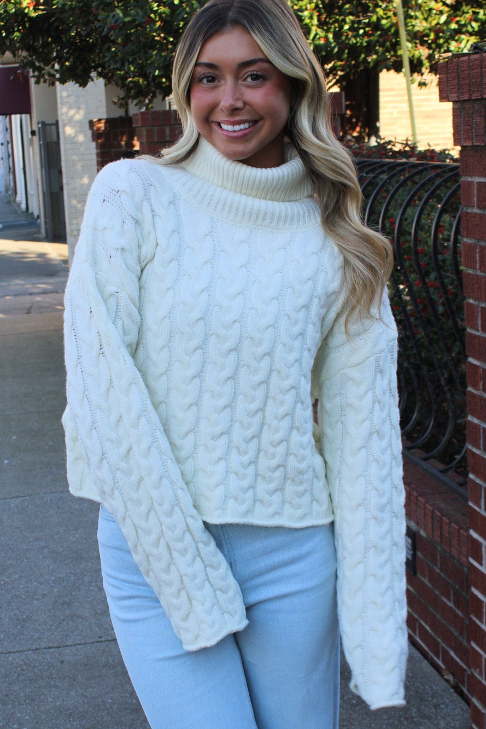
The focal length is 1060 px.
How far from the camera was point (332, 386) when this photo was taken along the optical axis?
79.9 inches

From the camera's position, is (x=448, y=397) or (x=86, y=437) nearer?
(x=86, y=437)

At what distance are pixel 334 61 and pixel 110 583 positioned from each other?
706 cm

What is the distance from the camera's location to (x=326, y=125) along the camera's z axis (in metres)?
2.09

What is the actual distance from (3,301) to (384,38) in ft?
17.7

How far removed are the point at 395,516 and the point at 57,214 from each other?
17.7 metres

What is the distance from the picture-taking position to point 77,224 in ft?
43.9

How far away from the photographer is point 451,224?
4.25 metres

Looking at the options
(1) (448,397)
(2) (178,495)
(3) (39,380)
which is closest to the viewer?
(2) (178,495)

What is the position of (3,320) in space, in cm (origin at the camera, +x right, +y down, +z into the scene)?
(-238, -44, 1047)

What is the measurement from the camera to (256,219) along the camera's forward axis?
1.96m

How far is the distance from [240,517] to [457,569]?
1.53m

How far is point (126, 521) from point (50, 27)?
692cm

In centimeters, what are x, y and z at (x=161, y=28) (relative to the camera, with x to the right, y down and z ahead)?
(-53, -220, 698)

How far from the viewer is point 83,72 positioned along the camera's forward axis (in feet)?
27.5

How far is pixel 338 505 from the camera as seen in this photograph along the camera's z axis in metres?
2.01

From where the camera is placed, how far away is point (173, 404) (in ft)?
6.07

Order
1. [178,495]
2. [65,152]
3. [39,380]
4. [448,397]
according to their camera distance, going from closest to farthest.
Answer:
[178,495], [448,397], [39,380], [65,152]

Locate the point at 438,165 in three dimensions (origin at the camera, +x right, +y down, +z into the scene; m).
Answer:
(0.71, -0.72, 3.90)

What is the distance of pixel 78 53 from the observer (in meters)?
8.19

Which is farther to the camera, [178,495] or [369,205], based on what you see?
[369,205]

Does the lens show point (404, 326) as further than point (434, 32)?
No

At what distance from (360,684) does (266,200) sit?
0.92 metres
